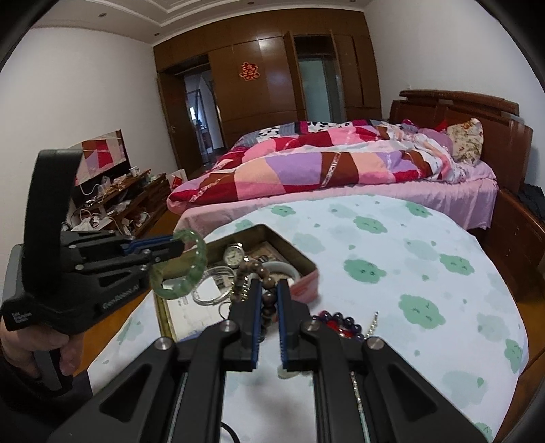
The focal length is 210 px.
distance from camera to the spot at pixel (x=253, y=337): 7.6 centimeters
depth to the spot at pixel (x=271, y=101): 276.9 centimeters
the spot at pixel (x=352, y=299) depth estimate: 24.5 centimeters
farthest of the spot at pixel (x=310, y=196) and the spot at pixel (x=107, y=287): the spot at pixel (x=310, y=196)
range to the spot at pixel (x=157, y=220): 205.4 centimeters
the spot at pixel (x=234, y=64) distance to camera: 242.2 centimeters
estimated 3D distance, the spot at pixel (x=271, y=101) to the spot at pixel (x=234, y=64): 87.2 centimeters
